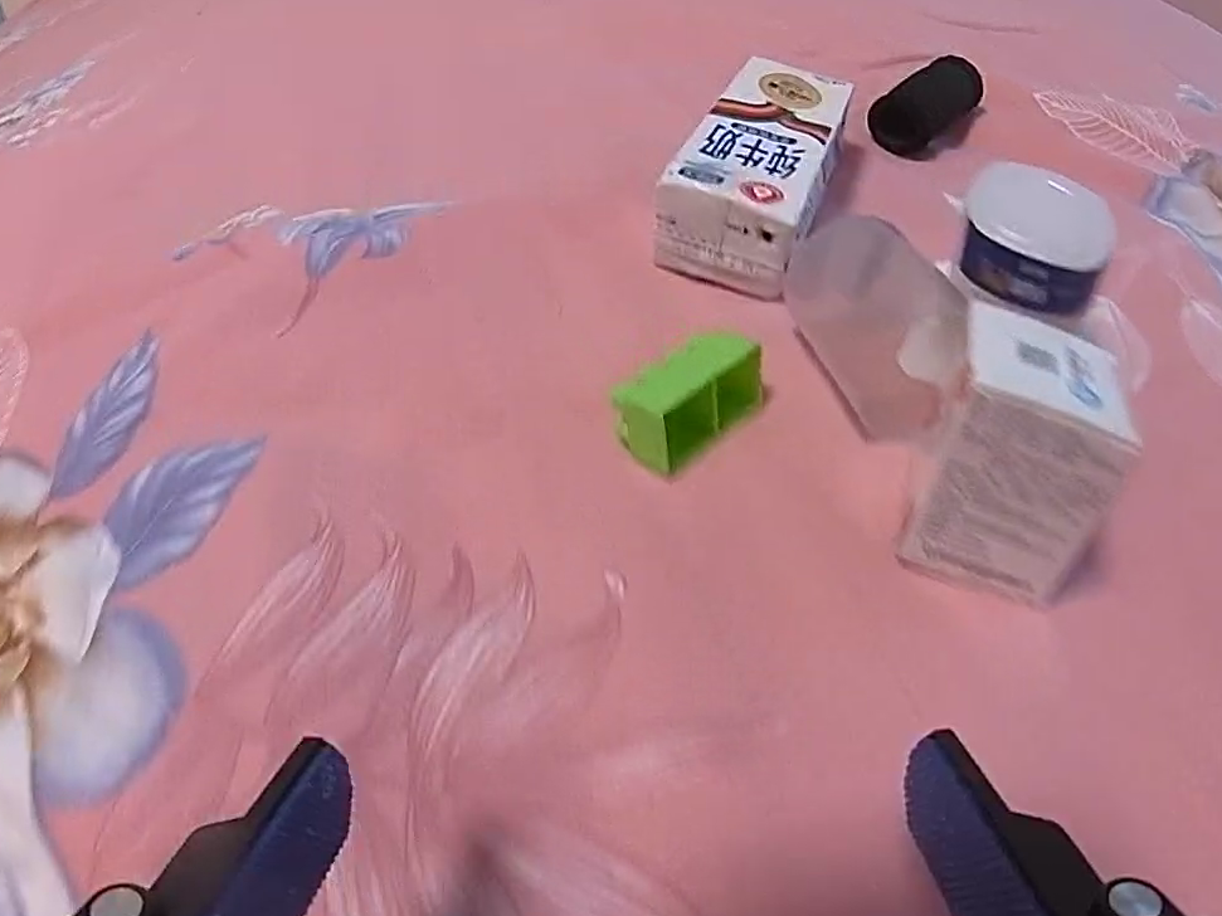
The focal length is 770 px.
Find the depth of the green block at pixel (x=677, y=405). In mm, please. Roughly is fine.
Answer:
200 mm
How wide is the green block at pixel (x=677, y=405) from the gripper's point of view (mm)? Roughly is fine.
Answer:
27 mm
